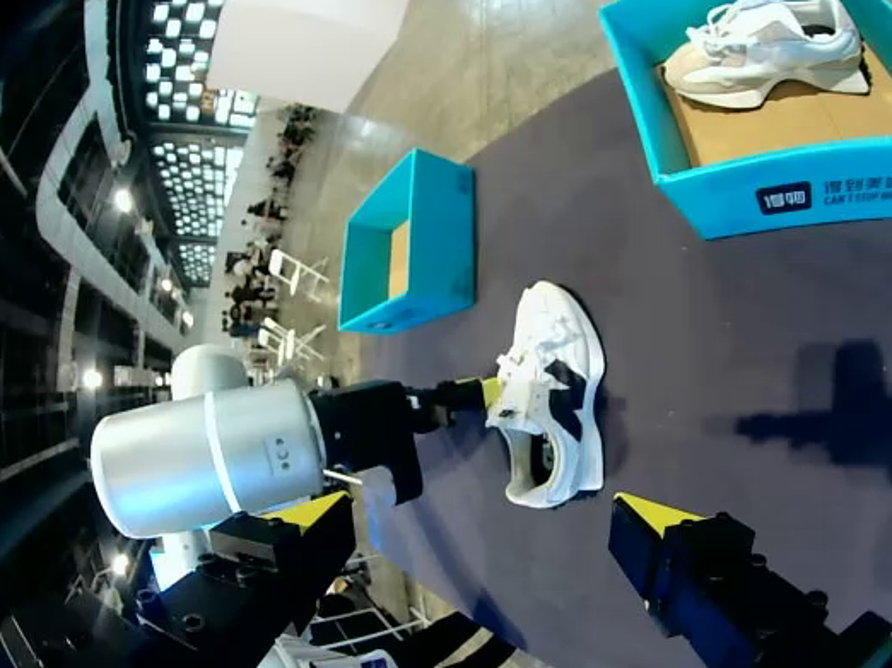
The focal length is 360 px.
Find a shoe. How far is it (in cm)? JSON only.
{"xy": [552, 366], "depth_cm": 42.2}
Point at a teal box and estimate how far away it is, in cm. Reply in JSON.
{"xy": [428, 188], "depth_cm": 58.6}
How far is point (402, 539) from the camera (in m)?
0.86
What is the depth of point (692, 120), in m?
0.31
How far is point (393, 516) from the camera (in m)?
0.89
